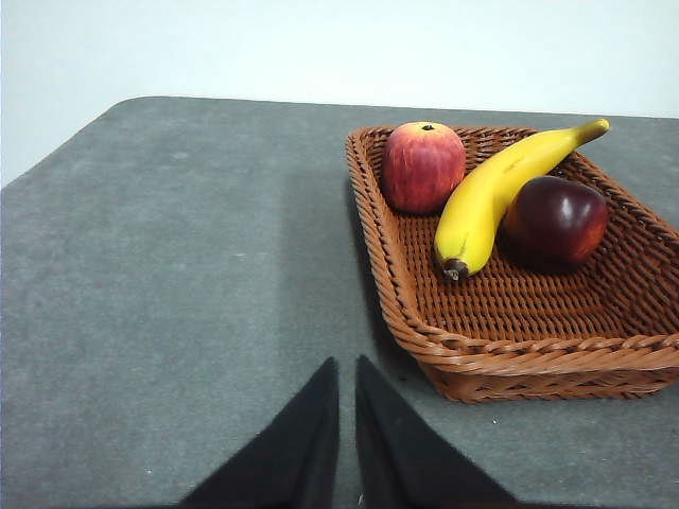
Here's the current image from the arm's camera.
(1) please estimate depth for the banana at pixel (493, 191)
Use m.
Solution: around 0.368 m
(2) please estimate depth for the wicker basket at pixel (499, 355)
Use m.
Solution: around 0.212 m
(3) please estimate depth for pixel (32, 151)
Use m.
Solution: around 0.727 m
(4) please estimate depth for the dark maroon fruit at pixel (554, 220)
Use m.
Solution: around 0.319 m
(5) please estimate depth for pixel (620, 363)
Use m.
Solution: around 0.213 m
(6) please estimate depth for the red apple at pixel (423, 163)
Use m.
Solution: around 0.377 m
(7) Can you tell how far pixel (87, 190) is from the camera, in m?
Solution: around 0.446 m
